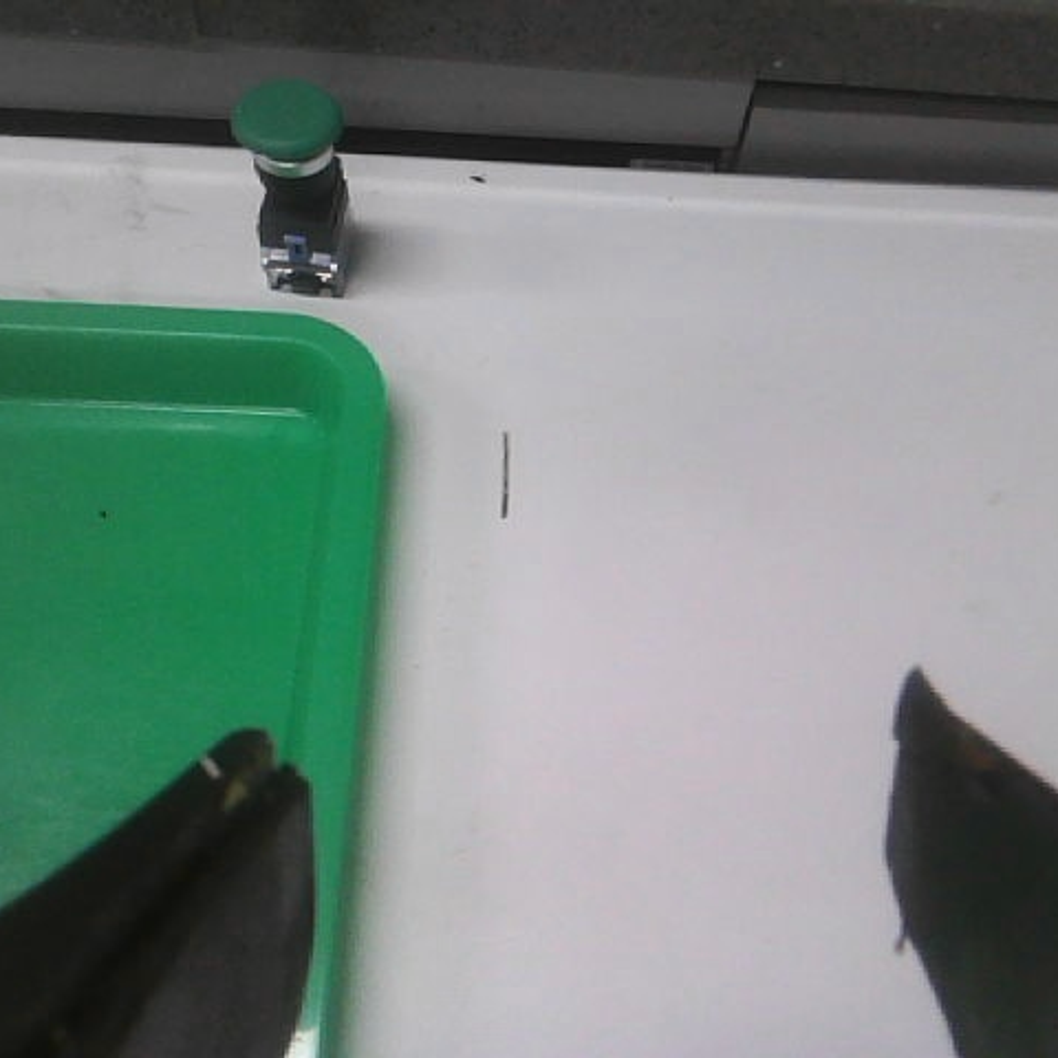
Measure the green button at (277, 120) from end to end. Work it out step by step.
Real size ≈ 3.7 cm
Endpoints: (232, 120), (342, 120)
Apparent size = 342 - 232 = 110 px
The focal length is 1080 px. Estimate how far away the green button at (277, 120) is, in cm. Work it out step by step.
Distance = focal length * real size / apparent size = 1080 * 3.7 / 110 = 36.3 cm
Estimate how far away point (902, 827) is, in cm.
11.0
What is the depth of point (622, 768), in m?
0.344
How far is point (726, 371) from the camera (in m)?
0.435
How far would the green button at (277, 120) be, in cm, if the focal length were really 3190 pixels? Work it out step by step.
Distance = focal length * real size / apparent size = 3190 * 3.7 / 110 = 107.3 cm
